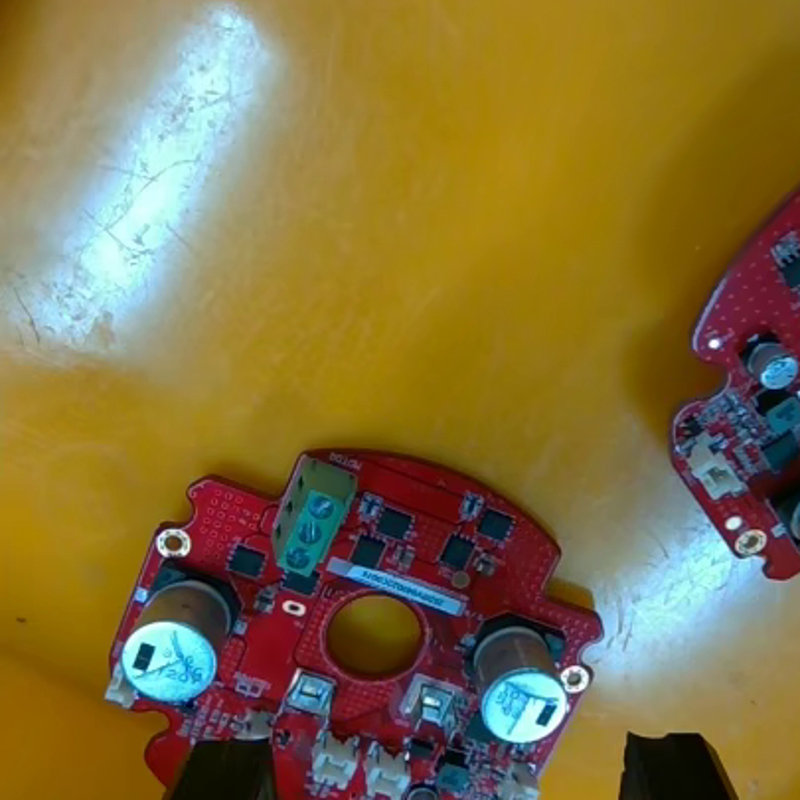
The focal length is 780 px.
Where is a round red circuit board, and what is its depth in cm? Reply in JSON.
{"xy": [425, 540], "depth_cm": 14.9}
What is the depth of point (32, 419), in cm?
14.0
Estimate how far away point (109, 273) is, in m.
0.130
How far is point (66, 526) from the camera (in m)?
0.149
